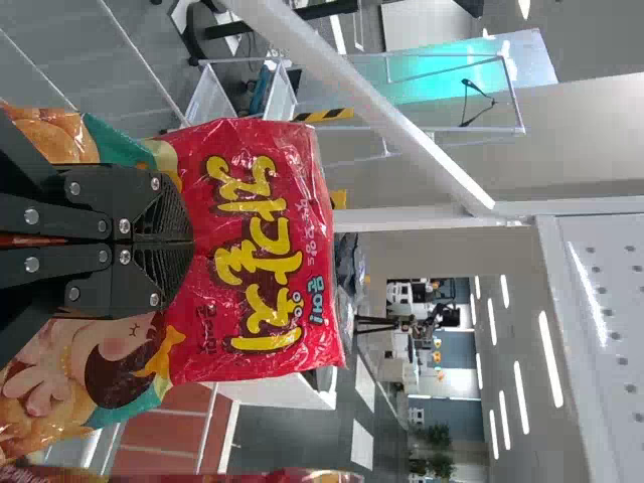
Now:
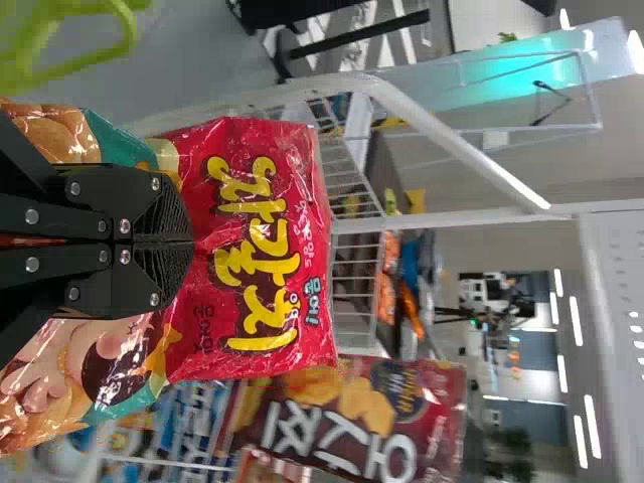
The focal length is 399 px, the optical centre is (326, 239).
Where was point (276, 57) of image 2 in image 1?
[186, 34]
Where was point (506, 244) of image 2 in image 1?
[431, 248]
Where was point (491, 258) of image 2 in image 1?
[412, 265]
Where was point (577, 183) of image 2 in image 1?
[500, 188]
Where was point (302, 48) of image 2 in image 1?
[217, 27]
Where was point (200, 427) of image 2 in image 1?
out of view
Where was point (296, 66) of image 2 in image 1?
[212, 47]
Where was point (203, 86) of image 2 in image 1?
[89, 54]
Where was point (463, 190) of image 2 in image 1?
[388, 191]
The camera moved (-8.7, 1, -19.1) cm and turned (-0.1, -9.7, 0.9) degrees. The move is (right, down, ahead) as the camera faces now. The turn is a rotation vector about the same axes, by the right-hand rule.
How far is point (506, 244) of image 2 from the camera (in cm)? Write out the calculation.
In image 1: (431, 248)
Lens distortion: small
Without the rotation = (431, 248) rotated by (0.1, 9.7, -0.9) degrees = (507, 246)
Parallax in y = 246 - 244 = 2 px, too small to triangulate
Depth ~ 222.6 cm
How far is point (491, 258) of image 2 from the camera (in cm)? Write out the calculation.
In image 1: (412, 265)
Lens distortion: small
Without the rotation = (412, 265) rotated by (0.1, 9.7, -0.9) degrees = (487, 264)
Parallax in y = 264 - 258 = 6 px, too small to triangulate
Depth ~ 236.8 cm
